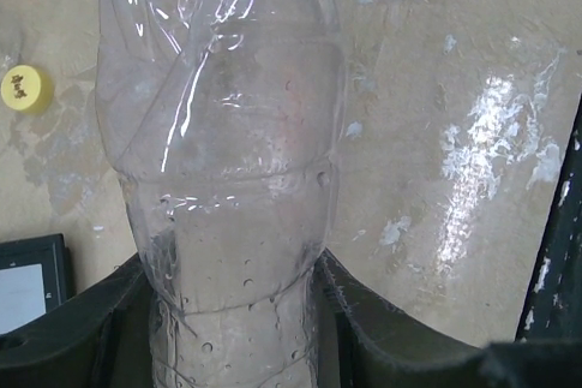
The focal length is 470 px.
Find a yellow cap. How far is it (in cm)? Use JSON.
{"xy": [27, 87], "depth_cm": 28.8}
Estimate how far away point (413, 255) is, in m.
0.248
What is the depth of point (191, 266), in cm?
8.9
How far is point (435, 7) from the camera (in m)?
0.259
